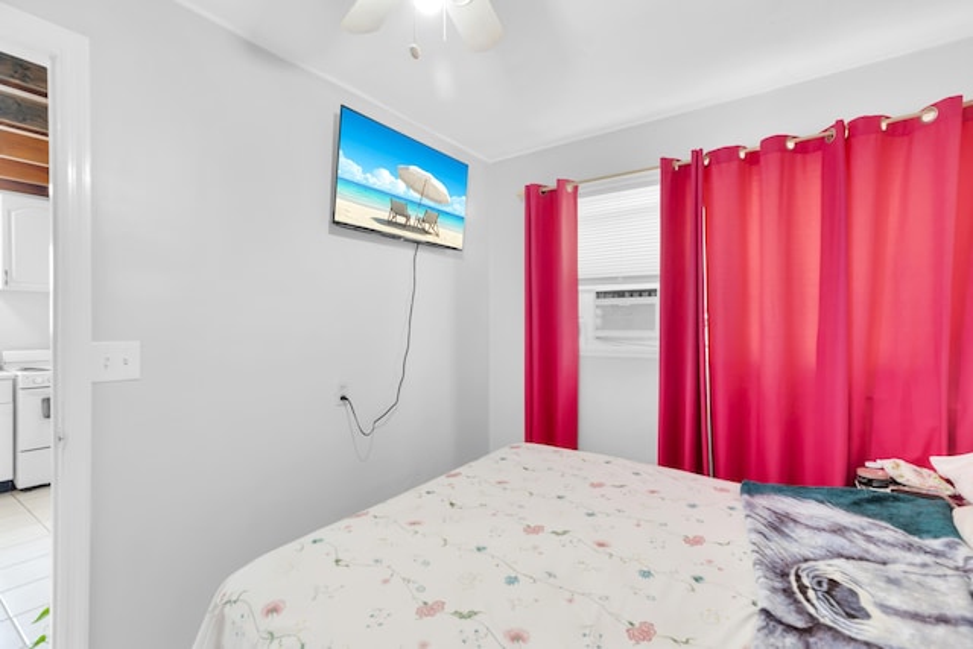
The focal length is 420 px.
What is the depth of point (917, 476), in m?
1.562
